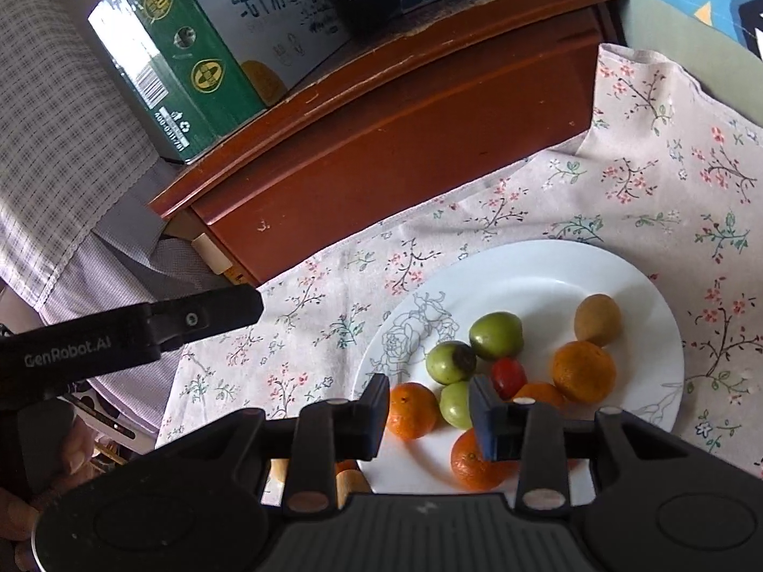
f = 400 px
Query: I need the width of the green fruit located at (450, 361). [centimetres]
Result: 2.9cm.
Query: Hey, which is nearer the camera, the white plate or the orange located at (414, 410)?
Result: The orange.
